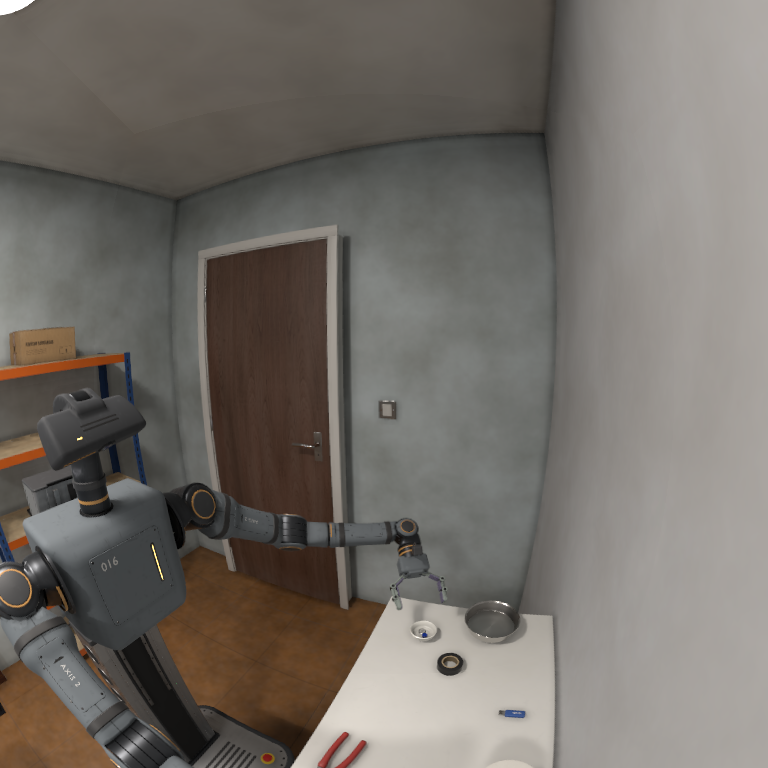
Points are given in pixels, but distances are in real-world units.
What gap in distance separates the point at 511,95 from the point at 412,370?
49.61 inches

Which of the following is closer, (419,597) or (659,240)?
(659,240)

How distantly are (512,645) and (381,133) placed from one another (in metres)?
1.983

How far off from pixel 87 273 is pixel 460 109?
2015mm

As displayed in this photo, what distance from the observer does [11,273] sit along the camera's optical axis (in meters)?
1.054

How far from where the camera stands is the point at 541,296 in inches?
56.50

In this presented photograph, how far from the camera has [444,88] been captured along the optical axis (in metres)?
1.057

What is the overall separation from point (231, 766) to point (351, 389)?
1.686 meters

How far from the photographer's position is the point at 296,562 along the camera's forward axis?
1.941 metres

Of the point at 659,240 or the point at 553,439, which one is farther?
the point at 553,439

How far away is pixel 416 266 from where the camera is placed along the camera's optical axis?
1591 millimetres

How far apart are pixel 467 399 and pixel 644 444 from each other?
116.8 cm

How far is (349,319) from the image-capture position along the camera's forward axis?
173.1 cm

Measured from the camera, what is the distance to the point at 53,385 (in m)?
1.356

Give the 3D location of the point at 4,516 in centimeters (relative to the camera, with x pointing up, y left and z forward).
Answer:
(-63.2, 181.1, 100.8)

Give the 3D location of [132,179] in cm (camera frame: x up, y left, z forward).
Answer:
(117.1, 144.0, 154.5)

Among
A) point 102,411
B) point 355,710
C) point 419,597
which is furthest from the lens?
point 419,597

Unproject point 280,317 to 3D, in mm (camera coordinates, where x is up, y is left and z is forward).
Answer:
(324, 504, 1733)

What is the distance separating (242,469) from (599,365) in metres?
1.856

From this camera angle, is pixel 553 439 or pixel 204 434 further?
pixel 204 434

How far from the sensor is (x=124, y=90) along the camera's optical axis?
2.601 ft

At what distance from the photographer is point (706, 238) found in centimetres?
25.0

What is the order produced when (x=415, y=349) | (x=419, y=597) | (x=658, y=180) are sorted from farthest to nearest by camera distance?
1. (x=419, y=597)
2. (x=415, y=349)
3. (x=658, y=180)
